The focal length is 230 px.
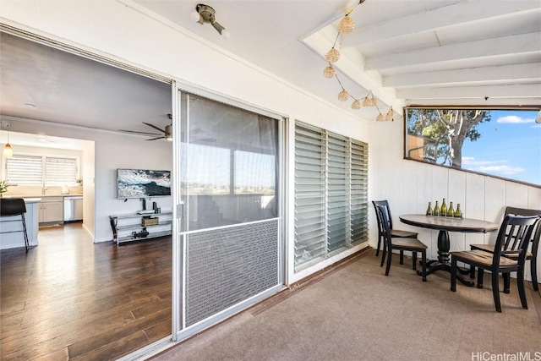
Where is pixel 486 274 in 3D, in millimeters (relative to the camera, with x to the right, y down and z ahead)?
(3173, 1379, 3436)

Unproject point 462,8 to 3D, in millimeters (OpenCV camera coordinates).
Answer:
(1448, -1299, 1761)

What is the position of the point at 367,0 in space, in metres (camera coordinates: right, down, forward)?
(0.74, -1.38, 1.79)

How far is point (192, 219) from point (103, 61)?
1.28 m

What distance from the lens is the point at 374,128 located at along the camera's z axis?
4621mm

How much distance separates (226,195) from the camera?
224 centimetres

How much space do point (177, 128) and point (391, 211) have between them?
412cm

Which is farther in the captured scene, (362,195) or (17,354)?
(362,195)

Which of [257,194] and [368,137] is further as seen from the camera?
[368,137]

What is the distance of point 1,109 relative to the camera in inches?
151

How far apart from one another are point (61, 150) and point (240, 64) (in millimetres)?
8310

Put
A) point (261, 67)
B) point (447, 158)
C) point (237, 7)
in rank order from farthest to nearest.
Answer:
point (447, 158)
point (261, 67)
point (237, 7)

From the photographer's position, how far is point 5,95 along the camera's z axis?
3.21 m

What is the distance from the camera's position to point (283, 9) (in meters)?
1.64

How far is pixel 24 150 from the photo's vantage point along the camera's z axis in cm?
691

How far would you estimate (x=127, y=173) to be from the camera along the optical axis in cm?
540

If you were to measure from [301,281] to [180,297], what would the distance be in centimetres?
163

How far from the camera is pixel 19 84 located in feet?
9.27

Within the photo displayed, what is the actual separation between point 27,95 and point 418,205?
6.22m

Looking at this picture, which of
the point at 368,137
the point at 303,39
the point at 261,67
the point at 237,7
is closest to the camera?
the point at 237,7

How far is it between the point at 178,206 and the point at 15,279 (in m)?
3.13

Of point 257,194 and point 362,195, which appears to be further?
point 362,195

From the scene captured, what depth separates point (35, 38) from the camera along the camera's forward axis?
4.31 feet
